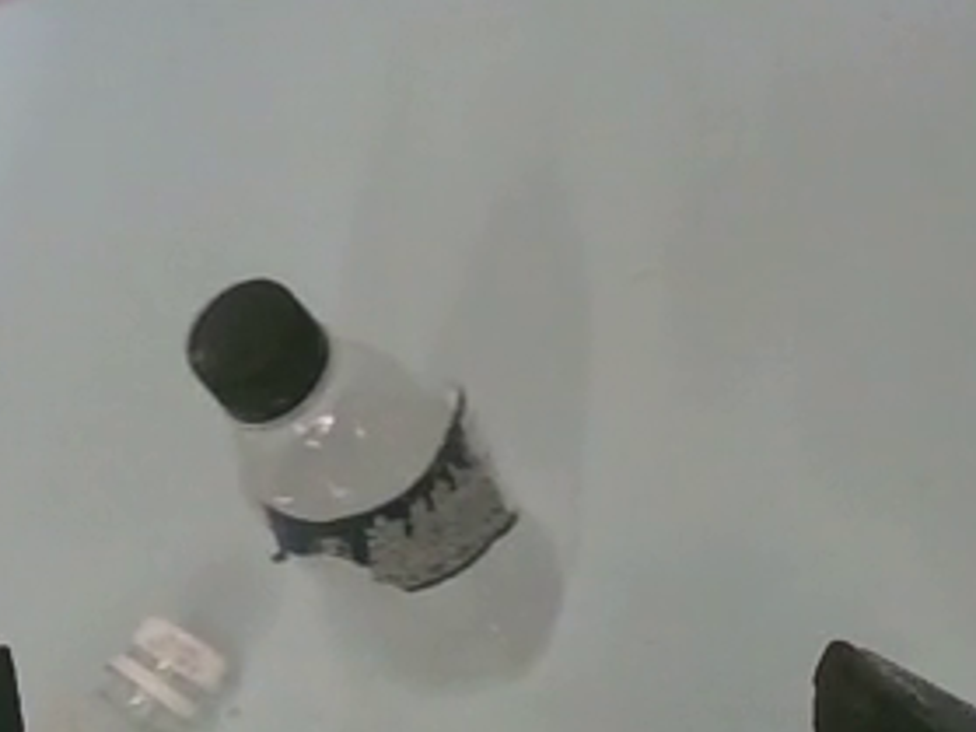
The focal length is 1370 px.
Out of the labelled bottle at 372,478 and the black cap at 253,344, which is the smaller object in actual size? the black cap
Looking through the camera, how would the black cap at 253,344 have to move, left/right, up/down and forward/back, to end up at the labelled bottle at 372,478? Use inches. right: 1.0in; down: 1.1in; forward: 0.9in
